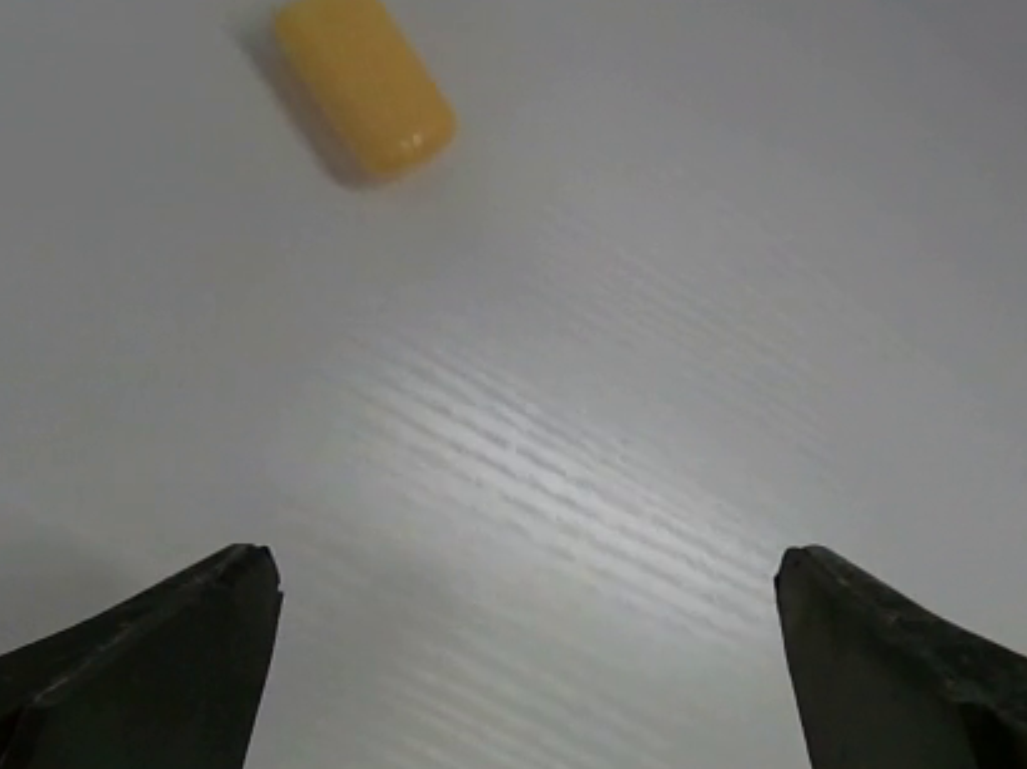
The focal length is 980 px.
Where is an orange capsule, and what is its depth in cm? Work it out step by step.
Location: (341, 41)
Endpoints: (318, 108), (410, 48)
Size in the image = sqrt((410 - 318)**2 + (108 - 48)**2) = 110 px
Actual size ~ 2.4 cm
Depth = focal length * actual size / size in the image = 980 * 2.4 / 110 = 21.4 cm
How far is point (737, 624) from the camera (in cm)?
24.8
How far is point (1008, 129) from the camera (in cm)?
29.2
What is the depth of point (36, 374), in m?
0.190
